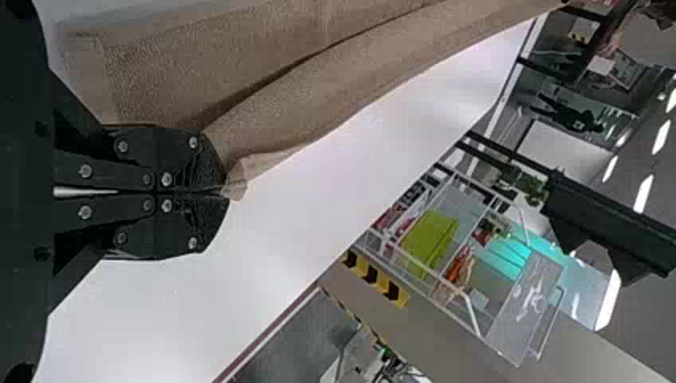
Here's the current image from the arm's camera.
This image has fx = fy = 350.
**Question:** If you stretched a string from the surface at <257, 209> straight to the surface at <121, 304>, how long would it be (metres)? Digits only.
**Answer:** 0.15

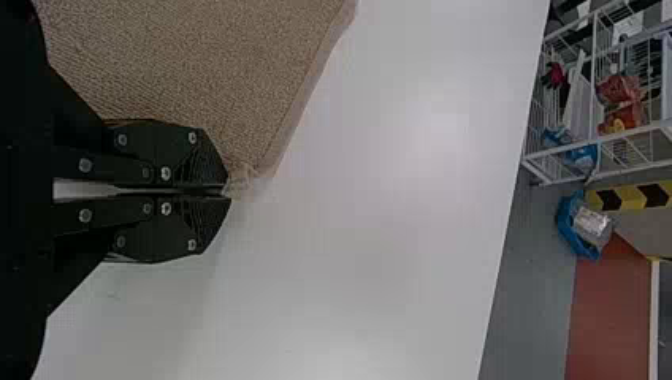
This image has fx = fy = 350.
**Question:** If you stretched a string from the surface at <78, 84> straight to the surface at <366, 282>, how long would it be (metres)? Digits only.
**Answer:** 0.21

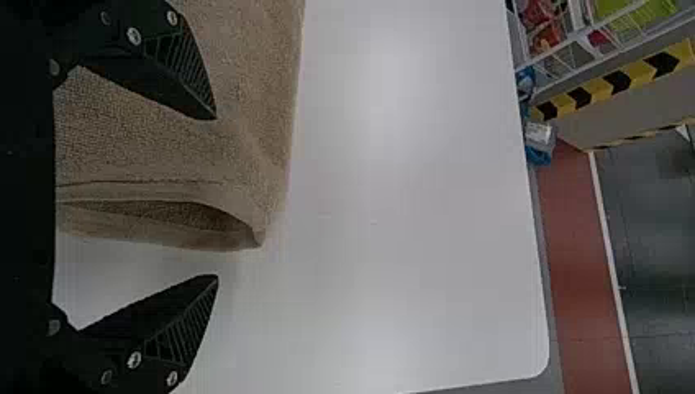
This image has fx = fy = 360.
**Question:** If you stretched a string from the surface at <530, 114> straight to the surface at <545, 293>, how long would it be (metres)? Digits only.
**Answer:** 1.12

